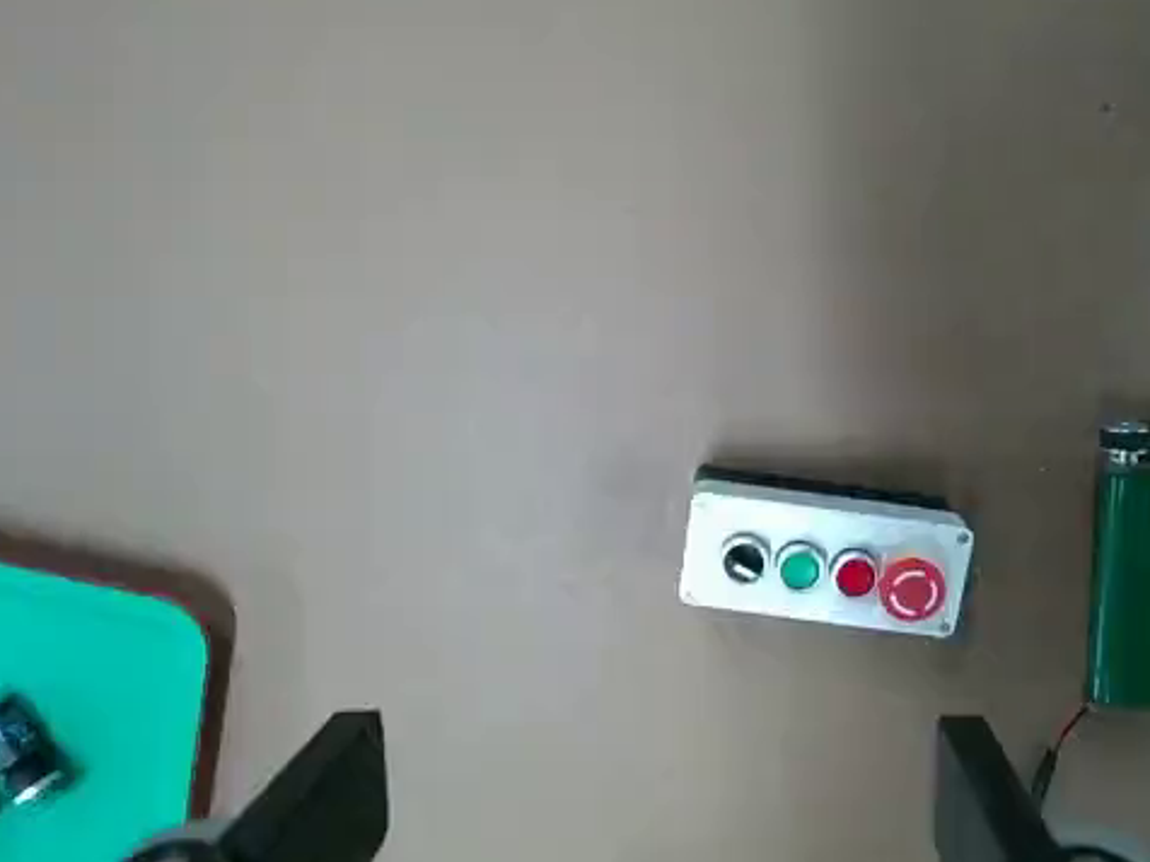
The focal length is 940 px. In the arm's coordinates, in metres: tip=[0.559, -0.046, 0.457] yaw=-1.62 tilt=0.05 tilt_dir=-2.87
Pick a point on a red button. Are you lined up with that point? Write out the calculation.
Red button: at (914, 592)
Going straight down, the gripper lands at: (703, 379)
Error right in the picture ≈ 0.122 m
Error up in the picture ≈ -0.115 m
Picture right, in the arm's axes = (cos(yaw), sin(yaw)) = (cos(-1.62), sin(-1.62)) = (-0.049, -0.999)
Picture up, in the arm's axes = (-sin(yaw), cos(yaw)) = (0.999, -0.049)
Move = error right × picture right + error up × picture up = 0.122 × (-0.049, -0.999) + (-0.115) × (0.999, -0.049) = (-0.121, -0.116) m
Target = tip + move = (0.559, -0.046) + (-0.121, -0.116) = (0.438, -0.162) m
Length of the move = √((-0.121)² + (-0.116)²) = 0.168 m
Lined up (within 0.02 m)? 0.168 ≥ 0.02, so no
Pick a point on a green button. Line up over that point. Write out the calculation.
Green button: at (800, 568)
Going straight down, the gripper lands at: (703, 379)
Error right in the picture ≈ 0.057 m
Error up in the picture ≈ -0.103 m
Picture right, in the arm's axes = (cos(yaw), sin(yaw)) = (cos(-1.62), sin(-1.62)) = (-0.049, -0.999)
Picture up, in the arm's axes = (-sin(yaw), cos(yaw)) = (0.999, -0.049)
Move = error right × picture right + error up × picture up = 0.057 × (-0.049, -0.999) + (-0.103) × (0.999, -0.049) = (-0.106, -0.052) m
Target = tip + move = (0.559, -0.046) + (-0.106, -0.052) = (0.453, -0.098) m
Length of the move = √((-0.106)² + (-0.052)²) = 0.118 m
Already lined up (within 0.02 m)? 0.118 ≥ 0.02, so no
